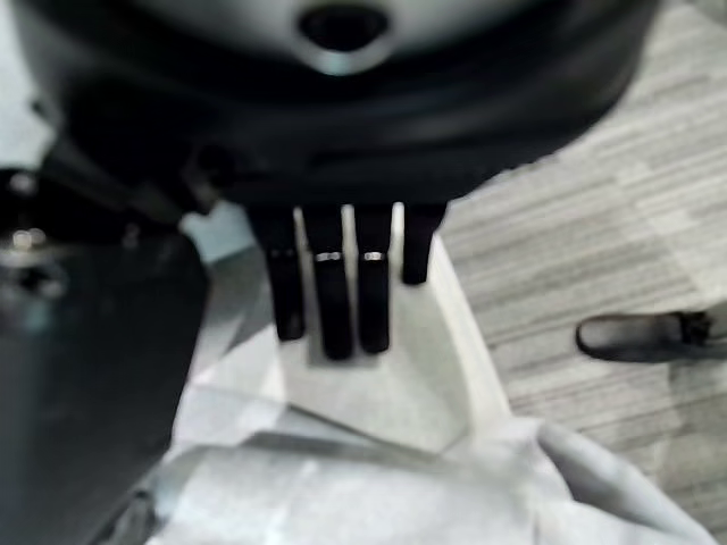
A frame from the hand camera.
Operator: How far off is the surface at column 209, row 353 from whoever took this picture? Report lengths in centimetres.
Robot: From where the picture was taken, the surface at column 209, row 353 is about 14.0 cm away.
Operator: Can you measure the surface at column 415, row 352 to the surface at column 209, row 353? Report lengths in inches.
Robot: The estimated distance from the surface at column 209, row 353 to the surface at column 415, row 352 is 3.5 in.
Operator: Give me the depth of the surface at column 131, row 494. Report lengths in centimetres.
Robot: In this image, the depth of the surface at column 131, row 494 is roughly 8.3 cm.
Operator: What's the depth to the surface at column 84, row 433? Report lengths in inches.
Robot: The camera sees the surface at column 84, row 433 at a depth of 2.6 in.
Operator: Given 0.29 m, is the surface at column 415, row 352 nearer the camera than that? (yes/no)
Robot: yes
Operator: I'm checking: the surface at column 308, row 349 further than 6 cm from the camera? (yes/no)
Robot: yes
